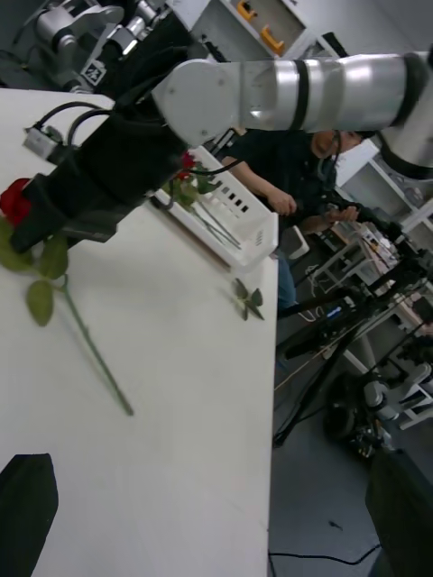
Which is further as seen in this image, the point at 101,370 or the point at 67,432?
the point at 101,370

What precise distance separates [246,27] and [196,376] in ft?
17.919

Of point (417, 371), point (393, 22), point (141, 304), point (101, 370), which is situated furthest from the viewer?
point (393, 22)

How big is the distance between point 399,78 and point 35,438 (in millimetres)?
466

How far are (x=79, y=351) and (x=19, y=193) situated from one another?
0.191 m

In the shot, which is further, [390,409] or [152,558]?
[390,409]

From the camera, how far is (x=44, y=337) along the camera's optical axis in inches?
14.97

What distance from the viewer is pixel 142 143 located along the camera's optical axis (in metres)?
0.335

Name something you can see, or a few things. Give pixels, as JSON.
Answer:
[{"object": "person", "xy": [297, 180]}]

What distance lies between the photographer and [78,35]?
1.801 meters

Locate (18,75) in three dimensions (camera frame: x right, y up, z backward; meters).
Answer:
(-1.122, 1.227, -2.004)

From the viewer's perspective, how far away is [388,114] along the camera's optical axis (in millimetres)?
342

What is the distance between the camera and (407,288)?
46.83 inches

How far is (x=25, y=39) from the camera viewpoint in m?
2.731

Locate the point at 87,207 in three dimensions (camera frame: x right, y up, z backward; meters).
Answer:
(-0.130, 0.083, -0.361)

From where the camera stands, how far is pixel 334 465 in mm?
2077

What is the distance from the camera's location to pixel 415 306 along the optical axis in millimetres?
2659

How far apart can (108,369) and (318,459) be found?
6.483 ft
